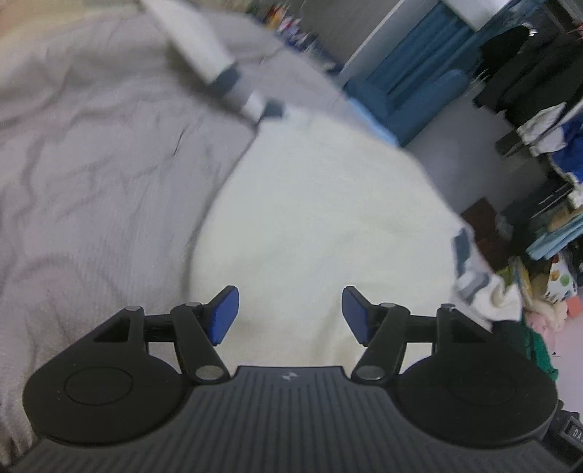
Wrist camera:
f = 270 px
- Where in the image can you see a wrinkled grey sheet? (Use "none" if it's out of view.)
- (91, 163)
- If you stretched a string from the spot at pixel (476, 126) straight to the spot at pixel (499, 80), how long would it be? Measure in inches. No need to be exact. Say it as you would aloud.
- forty-one inches
